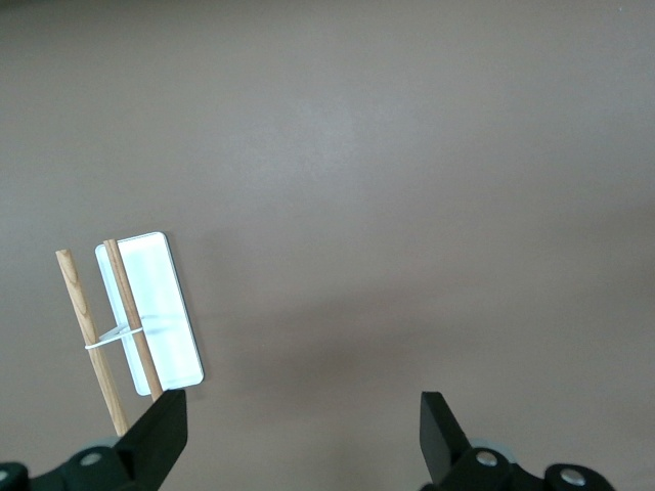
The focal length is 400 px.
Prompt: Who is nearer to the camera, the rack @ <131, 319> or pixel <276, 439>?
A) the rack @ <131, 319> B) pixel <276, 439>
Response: A

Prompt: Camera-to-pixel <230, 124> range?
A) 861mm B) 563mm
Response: B

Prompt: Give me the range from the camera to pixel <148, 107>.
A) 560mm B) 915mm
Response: A

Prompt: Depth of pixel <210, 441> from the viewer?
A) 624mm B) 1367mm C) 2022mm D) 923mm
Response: A

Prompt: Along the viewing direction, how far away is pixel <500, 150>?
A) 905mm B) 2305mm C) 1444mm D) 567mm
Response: D

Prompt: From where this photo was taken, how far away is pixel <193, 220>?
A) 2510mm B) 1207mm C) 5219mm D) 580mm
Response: D

